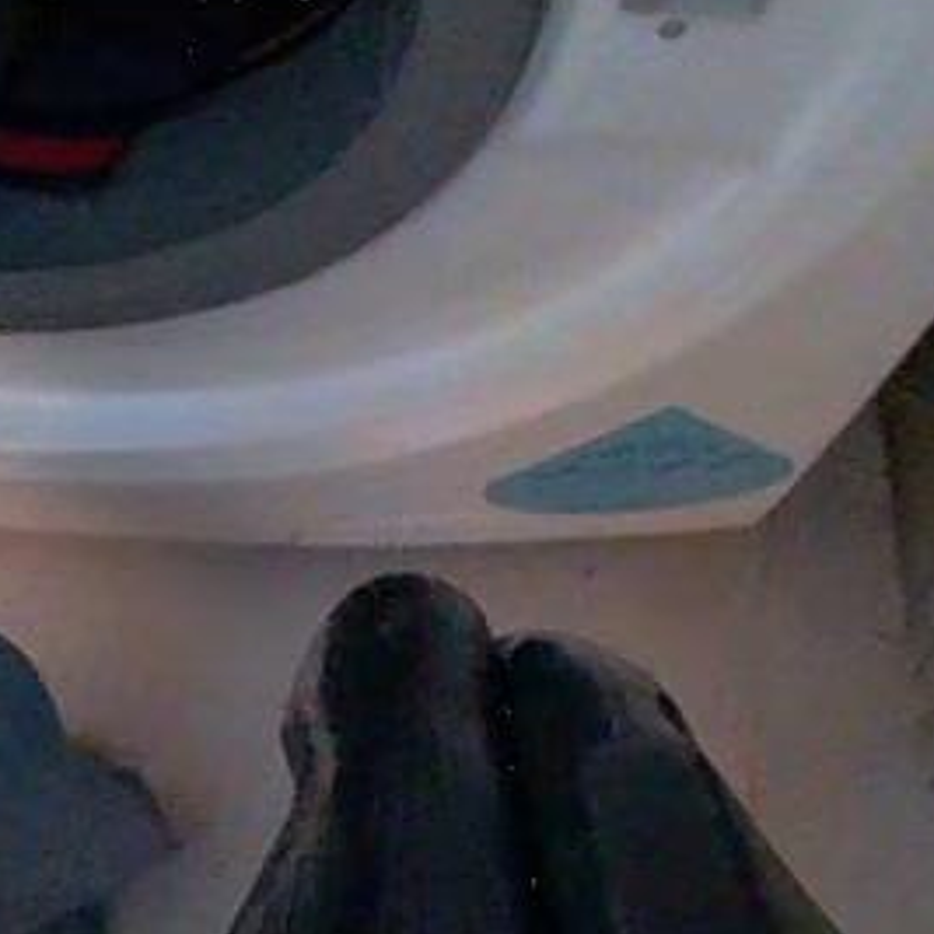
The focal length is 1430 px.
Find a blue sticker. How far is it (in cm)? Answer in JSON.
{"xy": [669, 460], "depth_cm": 45.5}
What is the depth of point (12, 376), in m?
0.463
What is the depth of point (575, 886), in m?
0.067
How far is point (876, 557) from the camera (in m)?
0.640
